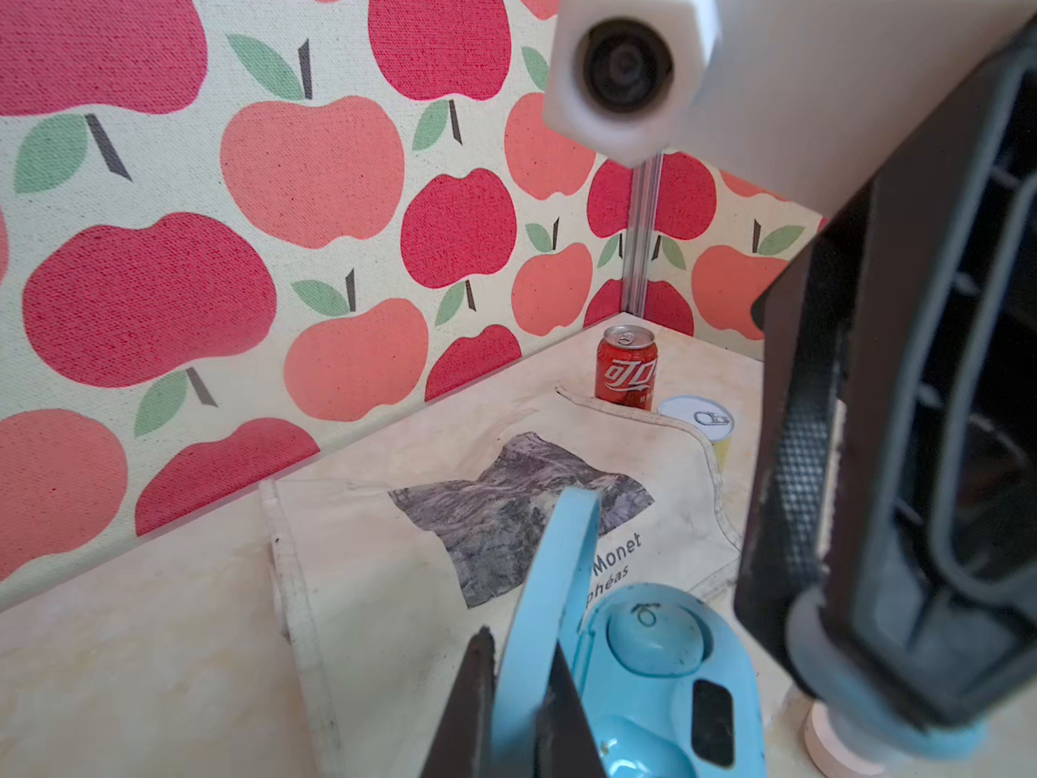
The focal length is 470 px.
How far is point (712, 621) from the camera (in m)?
0.11
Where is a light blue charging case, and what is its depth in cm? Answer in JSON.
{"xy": [659, 660], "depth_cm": 9.7}
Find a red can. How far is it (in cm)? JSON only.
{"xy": [626, 353], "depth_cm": 49.0}
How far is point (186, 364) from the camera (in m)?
0.46
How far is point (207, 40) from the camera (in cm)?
39.4
